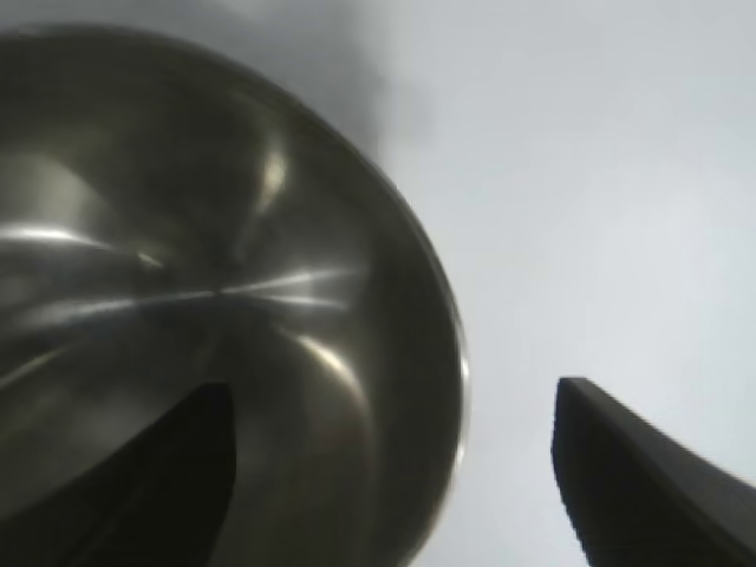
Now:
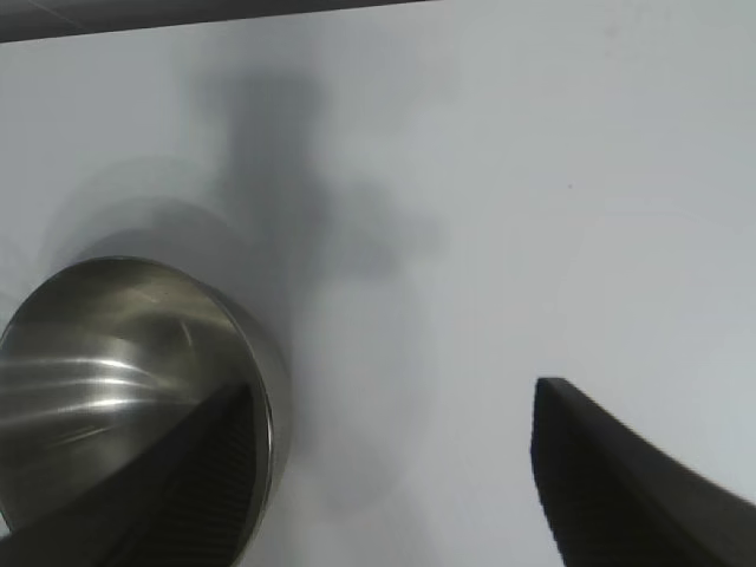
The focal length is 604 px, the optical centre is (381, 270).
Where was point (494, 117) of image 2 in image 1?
out of view
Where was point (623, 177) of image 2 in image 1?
out of view
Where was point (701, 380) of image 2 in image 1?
[738, 222]
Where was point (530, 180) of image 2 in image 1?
out of view
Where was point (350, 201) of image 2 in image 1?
out of view
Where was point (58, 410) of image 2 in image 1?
out of view
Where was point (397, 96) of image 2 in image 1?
out of view
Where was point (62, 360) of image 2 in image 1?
out of view
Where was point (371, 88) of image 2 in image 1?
out of view
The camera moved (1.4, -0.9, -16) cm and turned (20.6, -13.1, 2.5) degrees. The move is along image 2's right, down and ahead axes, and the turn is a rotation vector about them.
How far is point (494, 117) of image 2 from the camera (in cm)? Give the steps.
Match in image 1: out of view, so can't triangulate
Depth ≈ 42.3 cm
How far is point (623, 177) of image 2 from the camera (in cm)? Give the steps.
Match in image 1: out of view, so can't triangulate
Depth ≈ 39.8 cm
